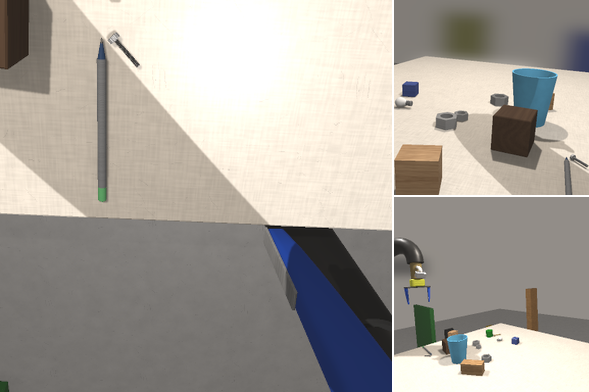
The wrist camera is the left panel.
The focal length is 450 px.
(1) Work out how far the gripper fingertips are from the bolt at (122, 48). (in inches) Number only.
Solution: 10
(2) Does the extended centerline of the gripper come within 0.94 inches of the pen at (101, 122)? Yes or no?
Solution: no
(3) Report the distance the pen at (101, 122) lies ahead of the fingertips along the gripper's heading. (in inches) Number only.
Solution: 10
